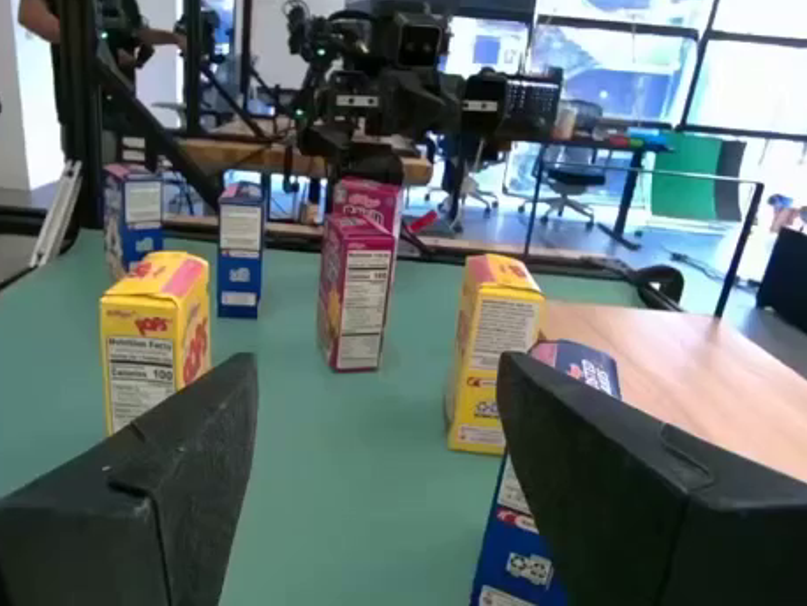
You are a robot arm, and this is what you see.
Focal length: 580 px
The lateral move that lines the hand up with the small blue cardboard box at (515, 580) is 7 cm right.
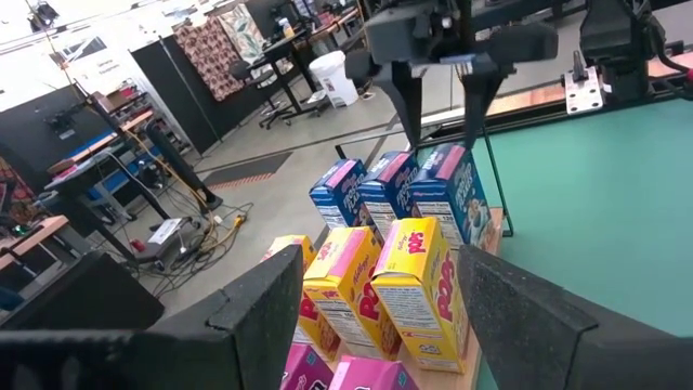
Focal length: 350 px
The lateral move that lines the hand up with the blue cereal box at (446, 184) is 8 cm right.
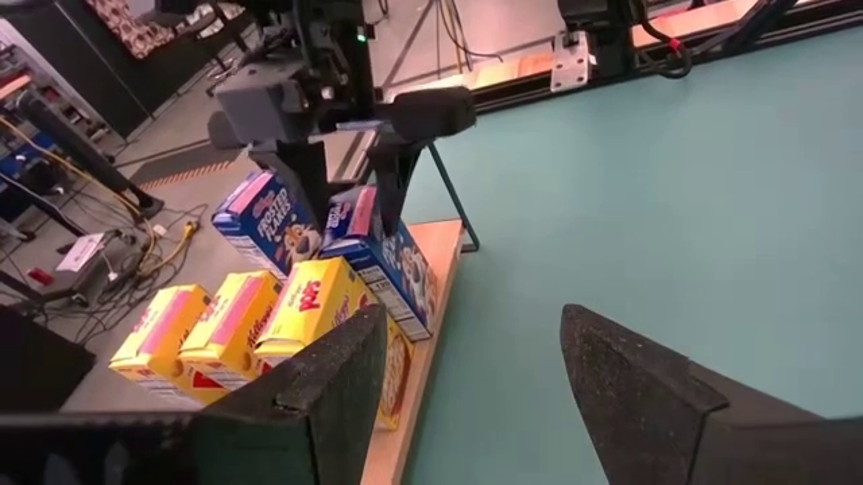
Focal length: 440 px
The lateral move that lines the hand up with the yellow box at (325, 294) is 8 cm left.
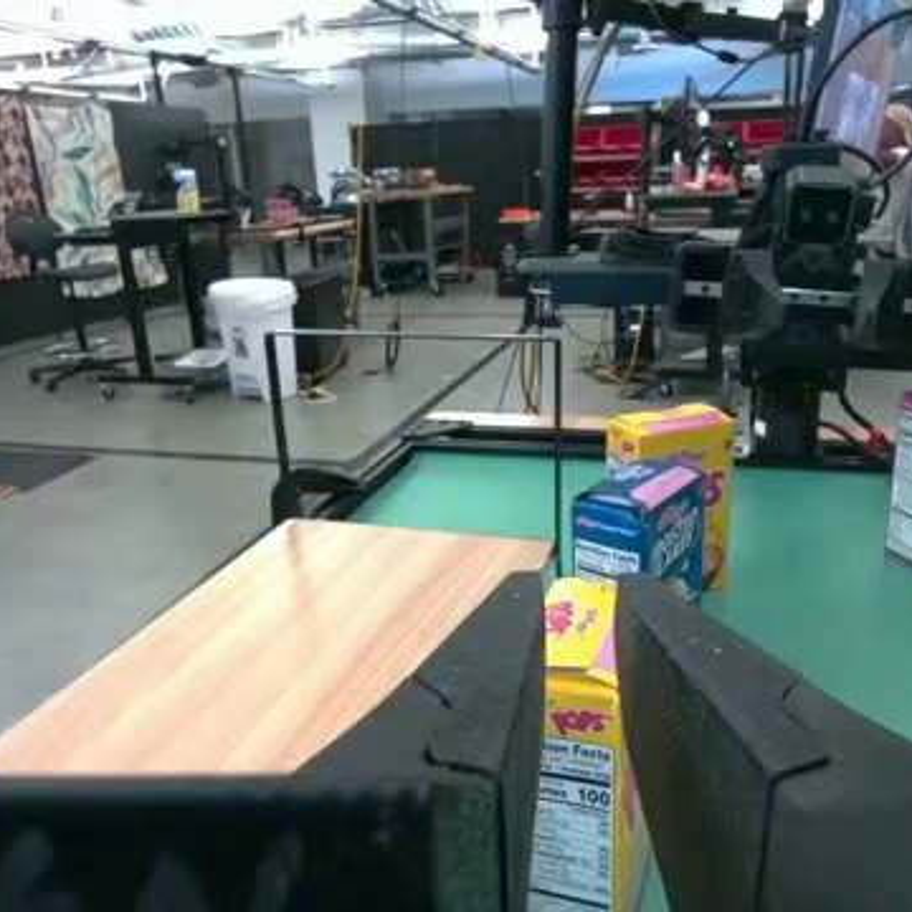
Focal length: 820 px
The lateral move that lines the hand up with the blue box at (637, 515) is 5 cm right.
